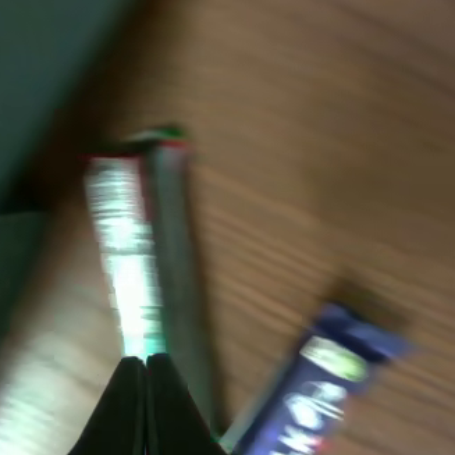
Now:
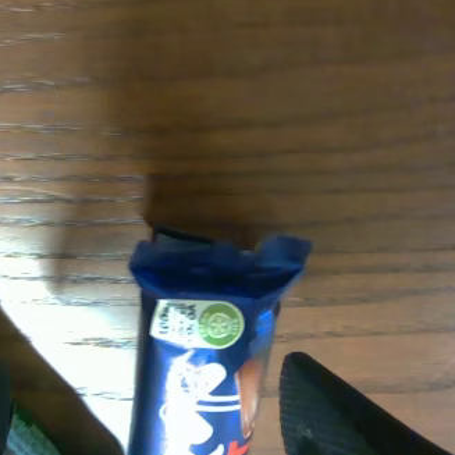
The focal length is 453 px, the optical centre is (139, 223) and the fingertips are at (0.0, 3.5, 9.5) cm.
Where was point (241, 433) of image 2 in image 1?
[333, 434]
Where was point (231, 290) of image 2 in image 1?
[362, 351]
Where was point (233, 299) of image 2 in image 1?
[361, 356]
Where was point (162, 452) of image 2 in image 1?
[277, 422]
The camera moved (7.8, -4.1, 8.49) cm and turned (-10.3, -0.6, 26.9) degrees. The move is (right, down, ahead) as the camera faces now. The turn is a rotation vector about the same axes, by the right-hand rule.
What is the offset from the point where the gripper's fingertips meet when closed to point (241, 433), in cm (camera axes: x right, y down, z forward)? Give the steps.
Same point in image 1: (333, 434)
Lens distortion: small
With the camera's turn undone = (333, 434) rotated by (10.3, 0.6, -26.9) degrees = (383, 241)
Disparity in y = 241 - 433 = -192 px
Pixels from centre = 241 - 223 = 18 px
Depth = (focal length × move down - pixels from centre × move ahead) / disparity = (453 × (-4.1) - 18 × 8.49) / (-192) = (-1857.3 - 152.82) / (-192) = -2010.12 / (-192) = 10.5 cm
Right of the camera = (x - centre x) × depth / focal length = (241 - 139) × 10.5 / 453 = 2.4 cm
Down from the camera = (y - centre y) × depth / focal length = (433 - 223) × 10.5 / 453 = 4.9 cm
From the fingertips = (right, down, depth) - fingertips = (2.4, 4.9, 10.5) - (0.0, 3.5, 9.5) = (2.4, 1.4, 1.0) cm
Between the fingers? maybe
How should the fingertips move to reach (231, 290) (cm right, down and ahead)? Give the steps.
Same point in image 1: (362, 351)
Lens distortion: small
With the camera's turn undone = (362, 351) rotated by (10.3, 0.6, -26.9) degrees = (380, 156)
Disparity in x = 380 - 231 = 149 px
Pixels from centre = 380 - 139 = 241 px
Depth = (focal length × move right - pixels from centre × move ahead) / disparity = (453 × 7.8 - 241 × 8.49) / 149 = (3533.4 - 2046.09) / 149 = 1487.31 / 149 = 10.0 cm
Right of the camera = (x - centre x) × depth / focal length = (231 - 139) × 10.0 / 453 = 2.0 cm
Down from the camera = (y - centre y) × depth / focal length = (290 - 223) × 10.0 / 453 = 1.5 cm
From the fingertips = (right, down, depth) - fingertips = (2.0, 1.5, 10.0) - (0.0, 3.5, 9.5) = (2.0, -2.0, 0.5) cm
Between the fingers? maybe
